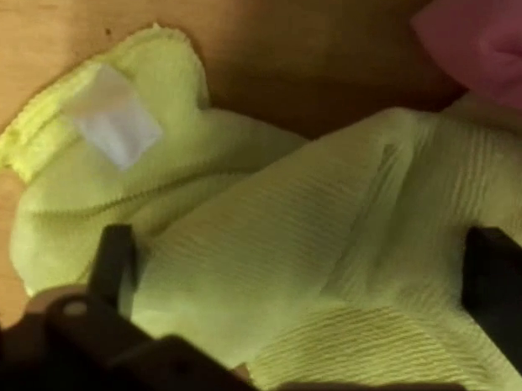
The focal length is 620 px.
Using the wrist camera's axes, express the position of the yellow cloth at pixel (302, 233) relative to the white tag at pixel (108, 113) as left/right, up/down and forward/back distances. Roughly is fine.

0.05 m to the right / 0.03 m down / 0.02 m back

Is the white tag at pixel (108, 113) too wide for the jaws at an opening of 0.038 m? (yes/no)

no

